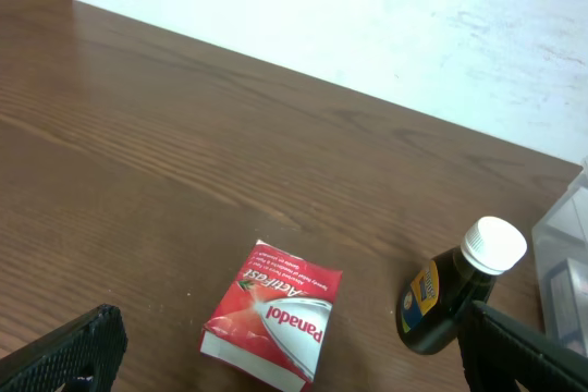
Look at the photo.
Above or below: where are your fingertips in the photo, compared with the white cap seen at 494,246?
below
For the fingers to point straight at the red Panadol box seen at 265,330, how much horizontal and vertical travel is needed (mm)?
11 millimeters left and 97 millimeters down
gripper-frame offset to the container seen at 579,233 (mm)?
264 millimeters right, 95 millimeters down and 196 millimeters forward
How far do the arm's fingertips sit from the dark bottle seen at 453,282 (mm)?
169 millimeters
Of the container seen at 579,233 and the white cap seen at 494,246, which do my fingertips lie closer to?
the white cap
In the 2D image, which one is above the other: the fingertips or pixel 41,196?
pixel 41,196
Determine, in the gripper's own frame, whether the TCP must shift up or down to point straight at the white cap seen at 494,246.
down
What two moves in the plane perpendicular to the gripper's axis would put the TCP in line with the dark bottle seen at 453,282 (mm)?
108 millimeters right and 75 millimeters down
